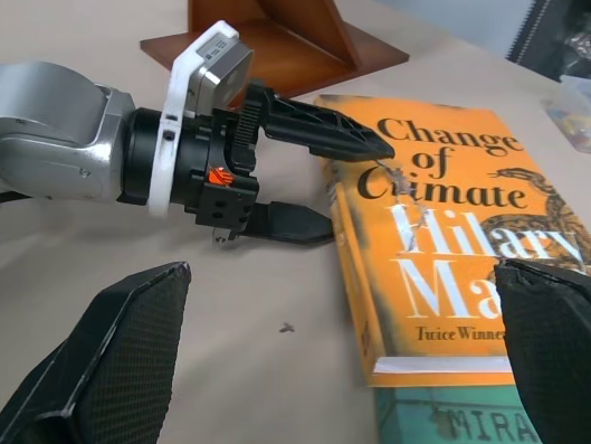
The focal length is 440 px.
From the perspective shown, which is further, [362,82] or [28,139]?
[362,82]

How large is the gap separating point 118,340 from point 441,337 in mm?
167

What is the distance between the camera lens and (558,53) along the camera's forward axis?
83.6 centimetres

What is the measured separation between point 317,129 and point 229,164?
0.162 ft

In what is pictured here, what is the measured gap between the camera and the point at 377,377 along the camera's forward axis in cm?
20.0

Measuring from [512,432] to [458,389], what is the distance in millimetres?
29

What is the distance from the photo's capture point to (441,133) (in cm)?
32.7

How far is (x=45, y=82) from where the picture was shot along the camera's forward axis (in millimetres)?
210

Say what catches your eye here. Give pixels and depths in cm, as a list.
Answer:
- thinner teal book (474,438): 19.4 cm

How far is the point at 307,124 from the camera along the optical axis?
227 millimetres

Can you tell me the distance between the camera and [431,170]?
292 mm

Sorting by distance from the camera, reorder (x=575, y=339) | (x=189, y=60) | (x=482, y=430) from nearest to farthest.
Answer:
(x=575, y=339), (x=482, y=430), (x=189, y=60)

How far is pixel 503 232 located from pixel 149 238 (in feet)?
0.723

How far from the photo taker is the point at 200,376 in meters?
0.223

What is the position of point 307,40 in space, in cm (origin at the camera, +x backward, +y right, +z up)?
(-54.7, 1.5, 22.5)

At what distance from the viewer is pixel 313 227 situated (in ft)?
0.989

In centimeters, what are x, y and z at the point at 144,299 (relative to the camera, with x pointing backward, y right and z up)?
(-7.8, -2.7, -1.4)

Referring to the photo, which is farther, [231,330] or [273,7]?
[273,7]
